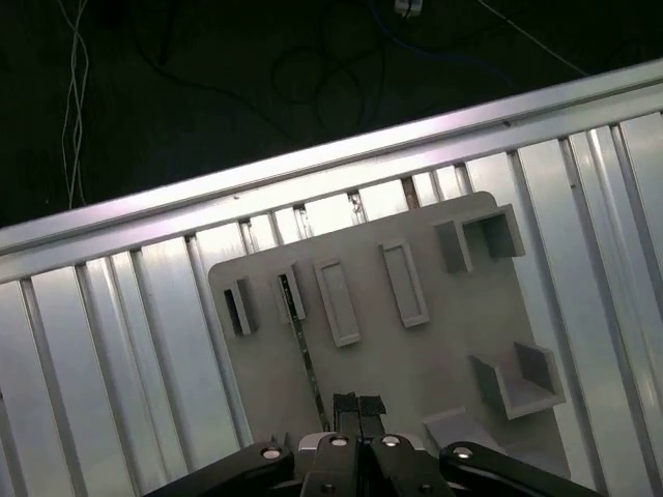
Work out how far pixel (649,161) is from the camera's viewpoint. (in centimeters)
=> 29.8 cm.
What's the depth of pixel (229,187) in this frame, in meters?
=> 0.290 m.
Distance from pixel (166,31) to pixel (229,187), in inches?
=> 42.0 in.
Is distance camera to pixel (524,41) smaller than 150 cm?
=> Yep.
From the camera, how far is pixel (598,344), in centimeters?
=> 29.4 cm.
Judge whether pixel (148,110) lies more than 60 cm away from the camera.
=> Yep.
